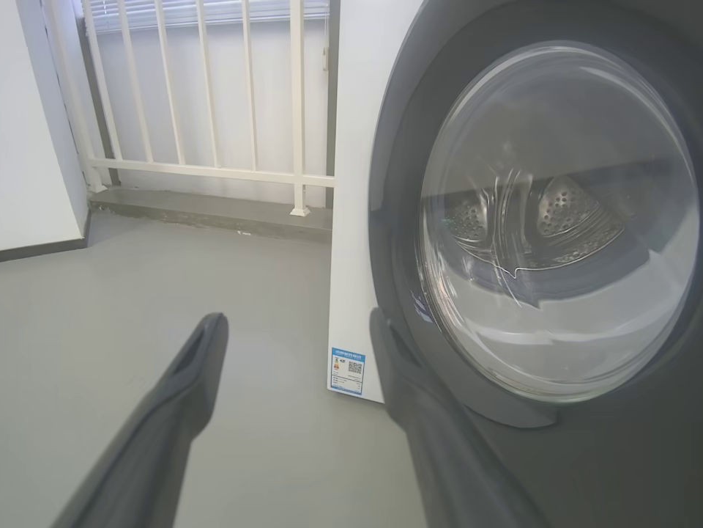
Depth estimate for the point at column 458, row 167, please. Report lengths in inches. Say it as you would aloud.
Twenty inches.
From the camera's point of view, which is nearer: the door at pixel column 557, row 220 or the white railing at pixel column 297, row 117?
The door.
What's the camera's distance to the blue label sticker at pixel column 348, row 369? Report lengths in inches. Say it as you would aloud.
Twenty-seven inches.
